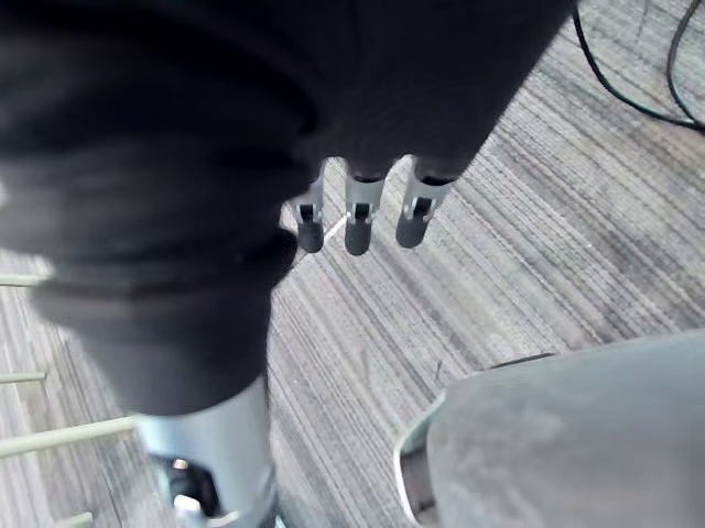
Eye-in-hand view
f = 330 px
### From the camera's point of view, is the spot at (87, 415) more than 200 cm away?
No

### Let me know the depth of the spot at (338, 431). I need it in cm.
45.9 cm

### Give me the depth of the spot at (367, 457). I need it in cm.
43.9 cm

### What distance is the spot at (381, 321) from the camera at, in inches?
17.3 in

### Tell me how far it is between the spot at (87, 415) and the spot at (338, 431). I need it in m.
0.624 m

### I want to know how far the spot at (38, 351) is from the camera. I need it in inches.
33.1 in

